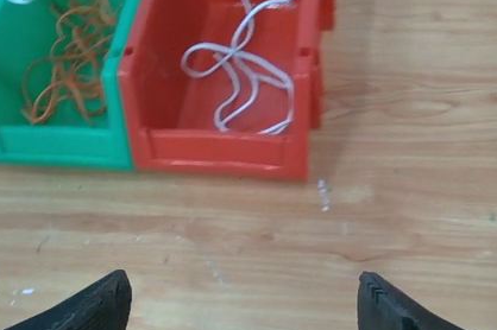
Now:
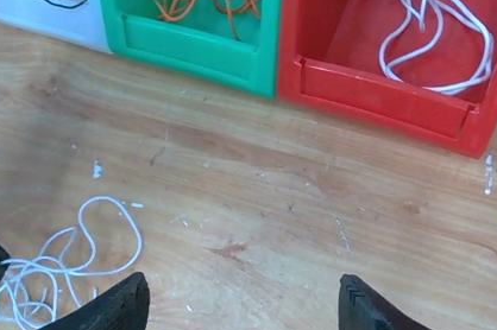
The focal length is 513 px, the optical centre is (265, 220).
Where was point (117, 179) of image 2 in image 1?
[7, 272]
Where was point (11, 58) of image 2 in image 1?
out of view
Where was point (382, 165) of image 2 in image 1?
[237, 207]
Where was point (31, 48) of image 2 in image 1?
out of view
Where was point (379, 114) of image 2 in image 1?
[219, 161]
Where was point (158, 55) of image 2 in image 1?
[30, 154]
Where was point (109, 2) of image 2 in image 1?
out of view
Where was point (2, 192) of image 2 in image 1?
out of view
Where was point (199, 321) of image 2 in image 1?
out of view
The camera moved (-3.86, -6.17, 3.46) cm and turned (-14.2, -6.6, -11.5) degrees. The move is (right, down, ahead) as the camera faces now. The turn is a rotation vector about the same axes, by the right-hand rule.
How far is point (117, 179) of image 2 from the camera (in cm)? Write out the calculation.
Same point in image 1: (7, 272)
Lens distortion: small
Without the rotation = (7, 272) rotated by (14.2, 6.6, 11.5) degrees = (81, 100)
Disparity in y = 100 - 179 = -79 px
Pixels from centre = 100 - 220 = -120 px
Depth = (focal length * move down - pixels from centre * move ahead) / disparity = (513 * (-6.17) - (-120) * 3.46) / (-79) = (-3165.21 - (-415.2)) / (-79) = -2750.01 / (-79) = 34.8 cm
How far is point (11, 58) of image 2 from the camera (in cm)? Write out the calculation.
Same point in image 1: out of view, so can't triangulate
Depth ≈ 39.7 cm
